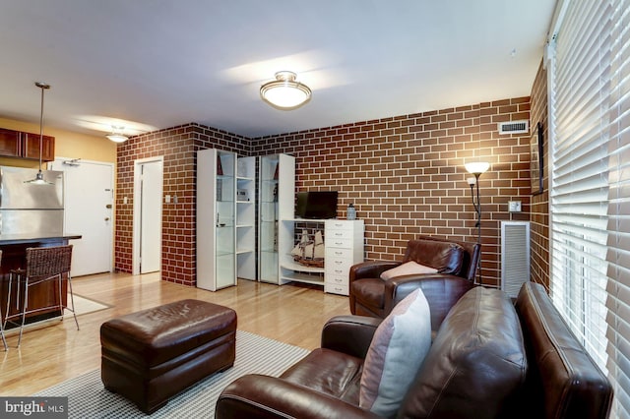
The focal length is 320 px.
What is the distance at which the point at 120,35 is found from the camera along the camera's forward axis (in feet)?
7.70

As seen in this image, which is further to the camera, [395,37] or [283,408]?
[395,37]

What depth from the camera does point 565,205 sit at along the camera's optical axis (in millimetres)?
1902

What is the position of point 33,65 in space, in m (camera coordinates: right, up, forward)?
(-2.47, 1.27, 2.80)

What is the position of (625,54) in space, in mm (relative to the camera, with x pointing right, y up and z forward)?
(1011, 505, 1037)

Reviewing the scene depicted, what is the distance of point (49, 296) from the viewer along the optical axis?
3.21m

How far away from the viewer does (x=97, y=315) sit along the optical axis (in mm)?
3414

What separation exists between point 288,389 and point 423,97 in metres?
3.40

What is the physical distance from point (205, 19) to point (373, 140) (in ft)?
9.22

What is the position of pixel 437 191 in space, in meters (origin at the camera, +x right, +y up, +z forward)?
(1.55, 0.23, 4.02)

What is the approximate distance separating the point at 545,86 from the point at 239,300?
3.80 meters

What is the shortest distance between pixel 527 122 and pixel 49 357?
4982 millimetres

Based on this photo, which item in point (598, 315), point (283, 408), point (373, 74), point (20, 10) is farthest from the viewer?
point (373, 74)

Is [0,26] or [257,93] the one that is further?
[257,93]

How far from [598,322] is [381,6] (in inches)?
82.6

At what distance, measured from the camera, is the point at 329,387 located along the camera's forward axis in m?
1.40

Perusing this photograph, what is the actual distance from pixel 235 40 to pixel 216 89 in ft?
3.41

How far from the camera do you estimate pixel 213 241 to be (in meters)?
4.49

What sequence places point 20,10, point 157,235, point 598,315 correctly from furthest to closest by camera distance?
1. point 157,235
2. point 20,10
3. point 598,315

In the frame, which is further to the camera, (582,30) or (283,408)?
(582,30)

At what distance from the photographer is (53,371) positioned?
225cm

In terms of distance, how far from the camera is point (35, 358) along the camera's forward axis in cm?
244

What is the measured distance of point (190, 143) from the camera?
4680mm
